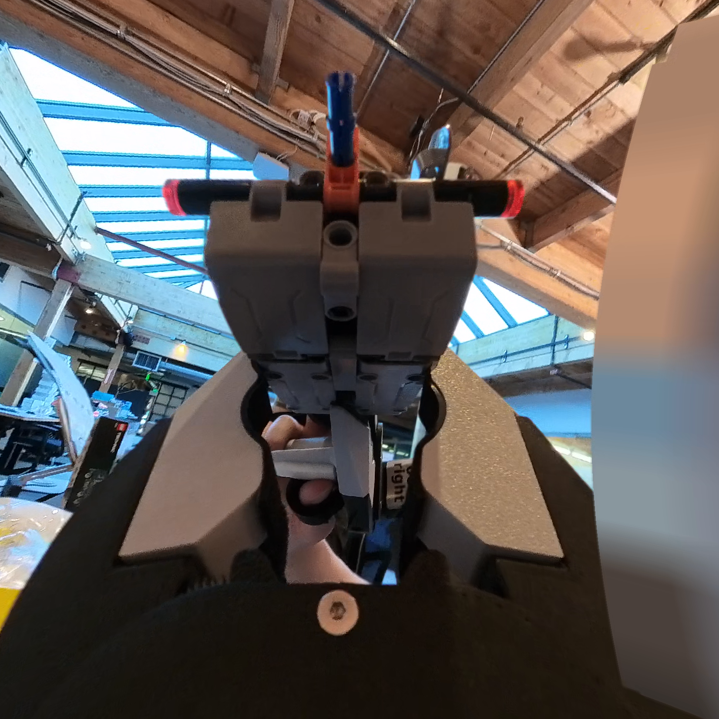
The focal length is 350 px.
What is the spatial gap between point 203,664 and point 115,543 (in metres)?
0.030

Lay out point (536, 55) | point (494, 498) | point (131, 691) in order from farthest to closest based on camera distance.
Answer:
1. point (536, 55)
2. point (494, 498)
3. point (131, 691)

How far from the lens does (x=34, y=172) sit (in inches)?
163.02

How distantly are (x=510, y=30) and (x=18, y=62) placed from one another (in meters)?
4.646

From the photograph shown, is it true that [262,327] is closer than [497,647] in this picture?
No

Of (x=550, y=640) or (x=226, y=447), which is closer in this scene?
(x=550, y=640)

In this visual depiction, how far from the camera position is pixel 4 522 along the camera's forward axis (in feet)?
1.544

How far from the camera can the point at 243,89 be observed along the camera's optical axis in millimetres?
2349

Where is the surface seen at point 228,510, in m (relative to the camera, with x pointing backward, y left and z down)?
(-0.066, 0.026, 0.029)

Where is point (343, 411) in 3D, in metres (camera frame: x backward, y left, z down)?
(-0.148, 0.007, 0.022)

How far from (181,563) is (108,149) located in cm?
659.0

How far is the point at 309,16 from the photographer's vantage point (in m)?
2.141

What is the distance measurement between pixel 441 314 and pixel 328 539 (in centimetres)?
27.2

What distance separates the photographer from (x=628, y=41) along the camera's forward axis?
1.971m

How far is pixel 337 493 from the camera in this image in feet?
0.634

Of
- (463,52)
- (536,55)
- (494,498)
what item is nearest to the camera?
(494,498)

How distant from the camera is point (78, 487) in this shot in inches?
36.24

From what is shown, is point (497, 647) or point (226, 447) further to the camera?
point (226, 447)

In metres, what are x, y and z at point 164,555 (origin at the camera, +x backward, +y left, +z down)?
(-0.059, 0.034, 0.035)

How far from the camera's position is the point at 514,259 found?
3291mm

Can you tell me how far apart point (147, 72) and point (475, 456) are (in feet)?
9.931

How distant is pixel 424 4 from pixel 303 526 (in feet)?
8.981

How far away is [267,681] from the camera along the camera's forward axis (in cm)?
4.2
